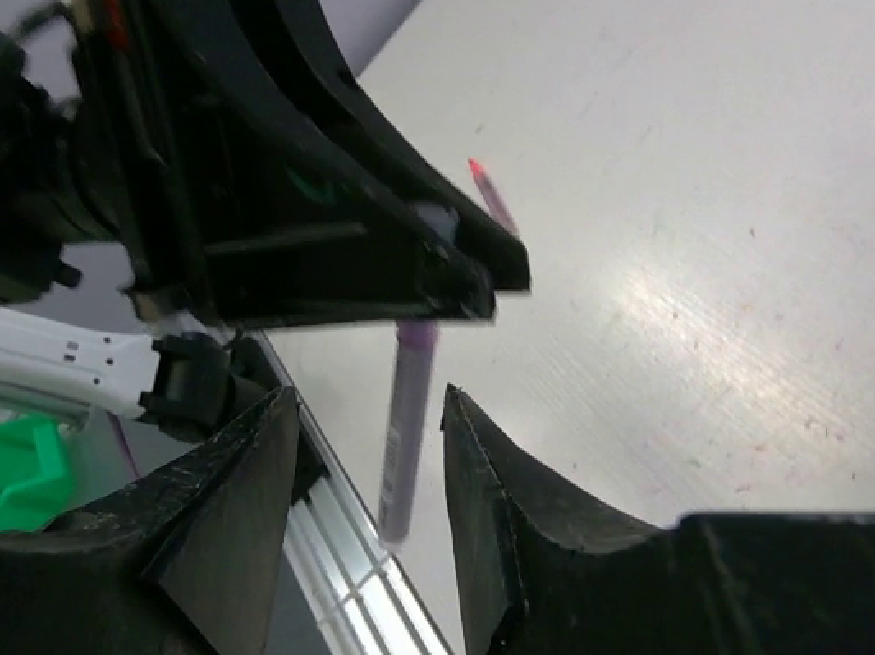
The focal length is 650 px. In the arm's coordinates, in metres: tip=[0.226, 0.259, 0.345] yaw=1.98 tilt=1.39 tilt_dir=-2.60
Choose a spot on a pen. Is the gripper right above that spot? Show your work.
Pen: at (407, 425)
Spot straight below the gripper: (709, 559)
Error right in the picture ≈ -0.018 m
Error up in the picture ≈ 0.010 m
Picture right, in the arm's axes = (cos(yaw), sin(yaw)) = (cos(1.98), sin(1.98)) = (-0.398, 0.917)
Picture up, in the arm's axes = (-sin(yaw), cos(yaw)) = (-0.917, -0.398)
Move = error right · picture right + error up · picture up = -0.018 · (-0.398, 0.917) + 0.010 · (-0.917, -0.398) = (-0.002, -0.020) m
Goal = tip + move = (0.226, 0.259) + (-0.002, -0.020) = (0.224, 0.239) m
Distance to move = √((-0.002)² + (-0.020)²) = 0.02010 m
Lined up (within 0.02 m)? 0.02010 ≥ 0.02, so no
